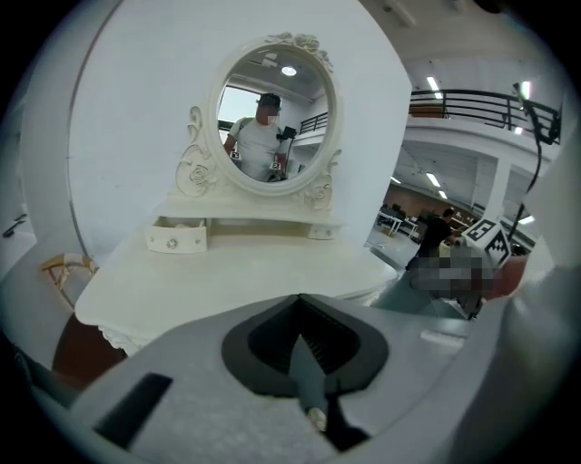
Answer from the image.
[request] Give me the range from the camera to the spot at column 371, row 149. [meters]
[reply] about 0.682 meters
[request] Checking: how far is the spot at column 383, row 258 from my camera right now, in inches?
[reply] about 107.1 inches
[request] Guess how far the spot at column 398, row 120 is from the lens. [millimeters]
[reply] about 661 millimeters
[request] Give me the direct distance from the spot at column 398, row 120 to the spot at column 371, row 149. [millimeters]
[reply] about 410 millimeters
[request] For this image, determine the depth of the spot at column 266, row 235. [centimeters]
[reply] about 54.7 centimeters
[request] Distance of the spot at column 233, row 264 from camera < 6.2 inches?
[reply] nope
